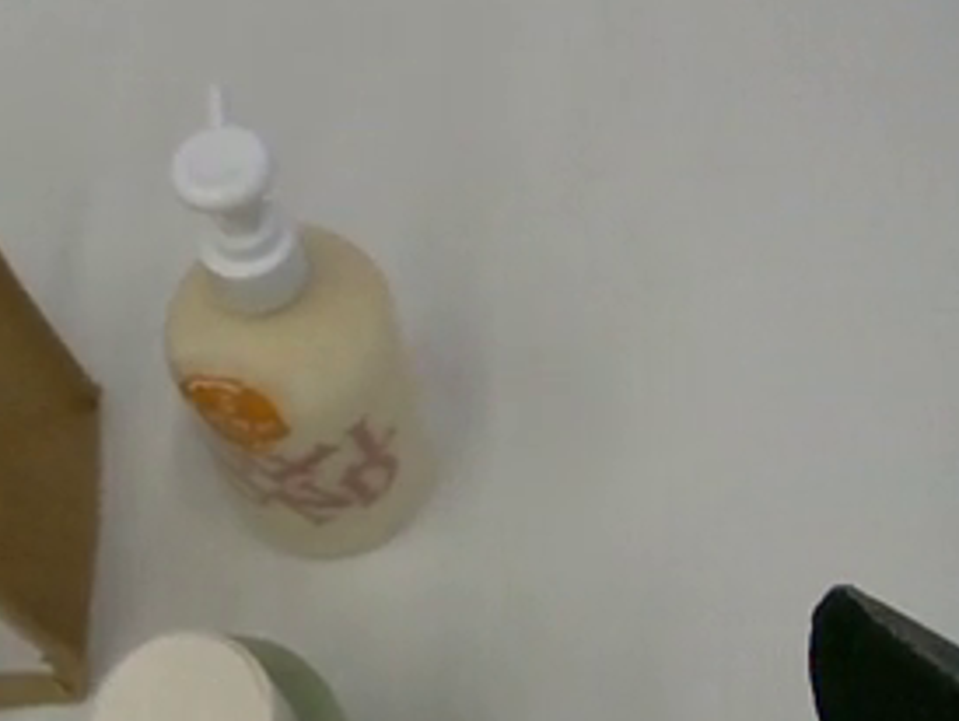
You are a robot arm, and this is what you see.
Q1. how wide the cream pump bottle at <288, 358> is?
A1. Around 2.9 inches

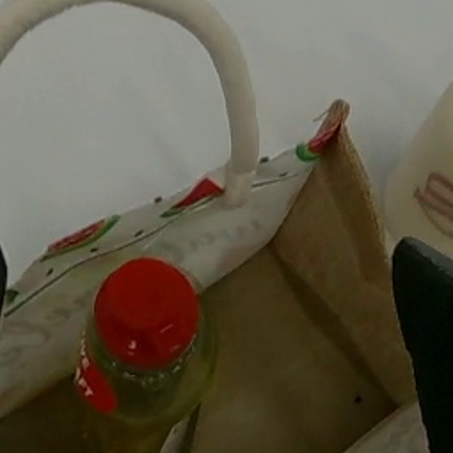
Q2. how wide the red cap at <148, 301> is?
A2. Around 1.1 inches

